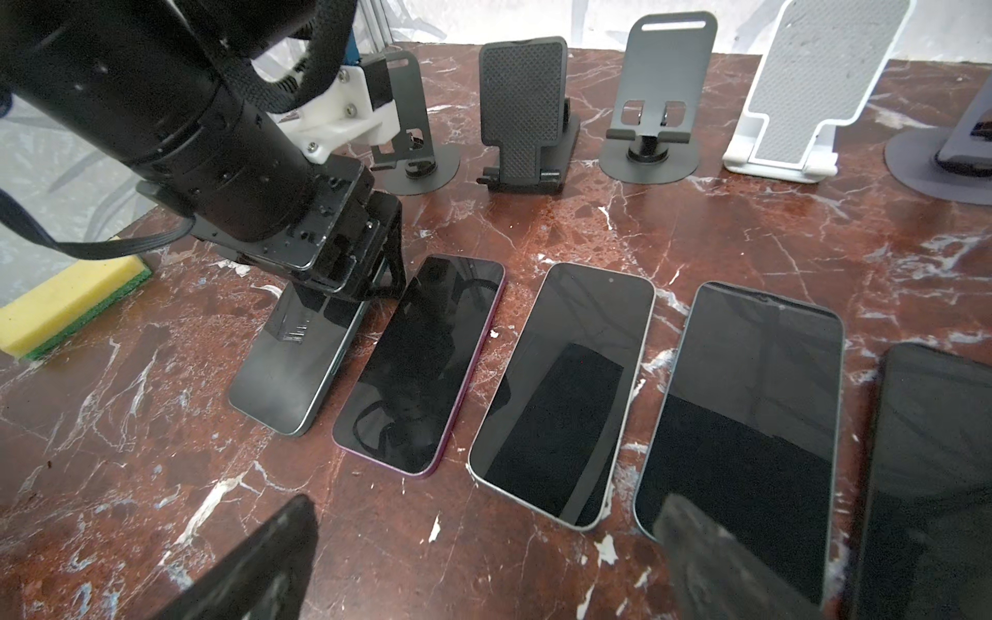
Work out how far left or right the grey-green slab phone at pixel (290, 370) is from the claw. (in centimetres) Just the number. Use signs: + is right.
-12.7
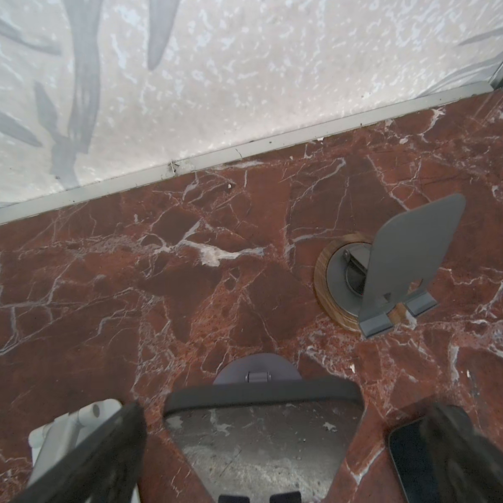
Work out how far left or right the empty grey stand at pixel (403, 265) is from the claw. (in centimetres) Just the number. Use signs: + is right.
8.6
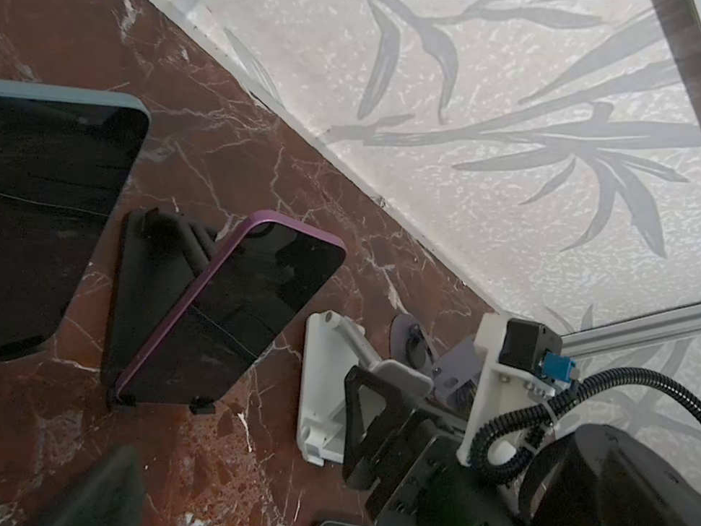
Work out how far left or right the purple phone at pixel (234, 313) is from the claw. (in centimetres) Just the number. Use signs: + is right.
-7.5
